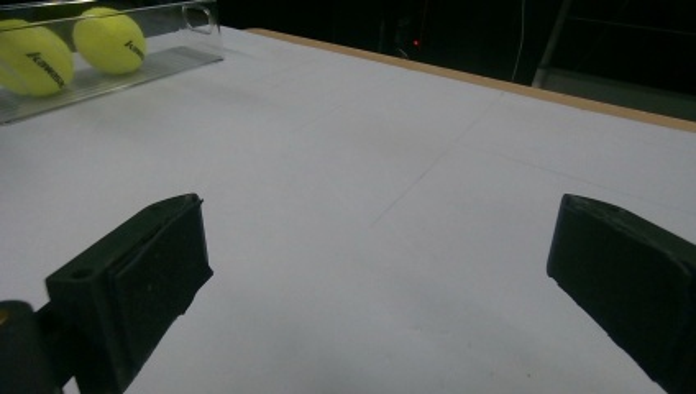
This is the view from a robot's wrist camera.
Q: What distance is the surface at <92, 107> from the camera at? (in inches) Use a full sentence.
A: From where the picture was taken, the surface at <92, 107> is about 13 inches away.
Q: How far back from the lens is the surface at <504, 189>? (in inches) Use a full sentence.
A: The range from the camera to the surface at <504, 189> is 10 inches.
Q: how far away is the surface at <283, 105> from the camera in this shot
(in inches) Use a full sentence.
A: The camera is separated from the surface at <283, 105> by 14 inches.
Q: Depth check: which is nearer the camera, the surface at <128, 334> or the surface at <128, 130>? Use a full sentence.
A: Out of the surface at <128, 334> and the surface at <128, 130>, closest to the camera is the surface at <128, 334>.
Q: I'd like to know the distance between the surface at <504, 189> and the surface at <128, 130>. (in inches) Use a full sentence.
A: The direct distance between the surface at <504, 189> and the surface at <128, 130> works out to 12 inches.
